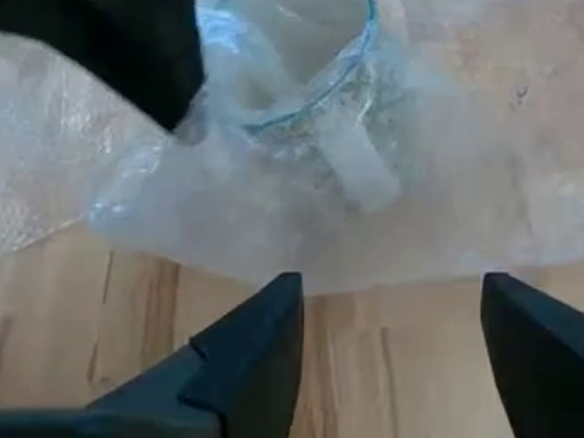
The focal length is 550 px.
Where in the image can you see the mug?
(309, 34)

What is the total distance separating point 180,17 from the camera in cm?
18.4

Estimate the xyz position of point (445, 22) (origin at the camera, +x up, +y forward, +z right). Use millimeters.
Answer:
(116, 315, 91)

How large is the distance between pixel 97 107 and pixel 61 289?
5.80 inches

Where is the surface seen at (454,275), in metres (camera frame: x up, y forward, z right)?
(-0.027, 0.255, 0.077)

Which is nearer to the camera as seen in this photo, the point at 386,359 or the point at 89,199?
the point at 386,359

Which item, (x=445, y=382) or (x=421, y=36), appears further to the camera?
(x=421, y=36)

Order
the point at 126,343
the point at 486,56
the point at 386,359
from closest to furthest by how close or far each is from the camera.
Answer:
the point at 386,359 < the point at 486,56 < the point at 126,343

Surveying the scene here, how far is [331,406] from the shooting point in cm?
26.0

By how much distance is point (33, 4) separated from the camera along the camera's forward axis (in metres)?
0.175

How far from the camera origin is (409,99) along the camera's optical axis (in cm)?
30.6

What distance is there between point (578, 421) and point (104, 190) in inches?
14.77

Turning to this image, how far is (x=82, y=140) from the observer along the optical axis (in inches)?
17.21

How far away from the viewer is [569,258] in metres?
0.232

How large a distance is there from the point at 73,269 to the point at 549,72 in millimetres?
319

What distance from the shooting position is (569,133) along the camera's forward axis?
0.831 feet

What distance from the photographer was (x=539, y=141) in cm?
25.9
